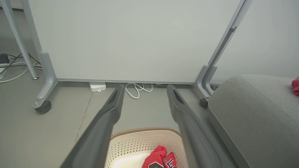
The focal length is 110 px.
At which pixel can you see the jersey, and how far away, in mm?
[161,159], 393 mm

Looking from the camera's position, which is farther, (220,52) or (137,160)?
(220,52)

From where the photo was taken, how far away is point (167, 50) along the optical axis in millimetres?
665

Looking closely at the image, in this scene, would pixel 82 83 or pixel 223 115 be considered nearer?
pixel 223 115

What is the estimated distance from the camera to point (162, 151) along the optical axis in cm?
42.8

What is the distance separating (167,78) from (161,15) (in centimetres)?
39.7

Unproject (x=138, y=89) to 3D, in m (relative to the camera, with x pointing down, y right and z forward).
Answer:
(0.065, -0.079, 0.802)

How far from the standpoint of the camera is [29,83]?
2.200 ft

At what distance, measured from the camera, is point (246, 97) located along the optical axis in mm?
445

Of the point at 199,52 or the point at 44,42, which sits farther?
the point at 199,52

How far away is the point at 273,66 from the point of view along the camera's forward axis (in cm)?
91.3

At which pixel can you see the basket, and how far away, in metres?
(144, 129), 0.405 metres

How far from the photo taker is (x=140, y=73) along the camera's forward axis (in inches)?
28.64

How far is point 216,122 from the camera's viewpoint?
0.571 m

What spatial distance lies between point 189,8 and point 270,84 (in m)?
0.485

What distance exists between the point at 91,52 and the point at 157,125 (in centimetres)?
51.5

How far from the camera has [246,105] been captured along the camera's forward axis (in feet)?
1.432

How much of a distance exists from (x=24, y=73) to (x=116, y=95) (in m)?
1.039

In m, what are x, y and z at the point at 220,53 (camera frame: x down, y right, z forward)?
(-0.177, 0.472, 0.752)
